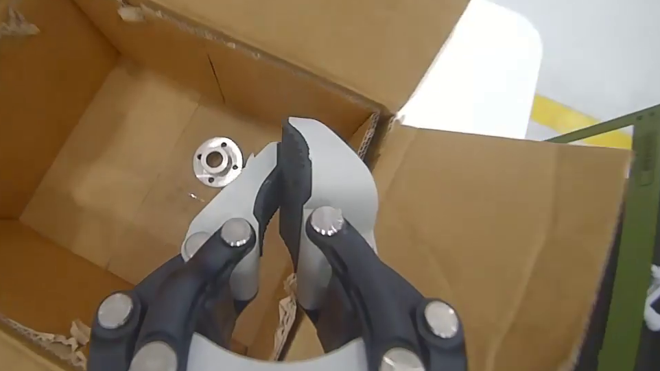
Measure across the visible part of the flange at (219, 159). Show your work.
Real size ≈ 5.7 cm
Endpoints: (196, 178), (237, 146)
Apparent size = √((237 - 196)² + (178 - 146)²) = 52 px
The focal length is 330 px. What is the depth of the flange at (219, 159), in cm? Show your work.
Depth = focal length · real size / apparent size = 330 · 5.7 / 52 = 36.2 cm
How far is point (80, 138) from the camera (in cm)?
37.5
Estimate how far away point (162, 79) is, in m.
0.395
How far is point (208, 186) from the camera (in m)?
0.373
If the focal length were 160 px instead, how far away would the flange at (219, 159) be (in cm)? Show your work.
Depth = focal length · real size / apparent size = 160 · 5.7 / 52 = 17.5 cm
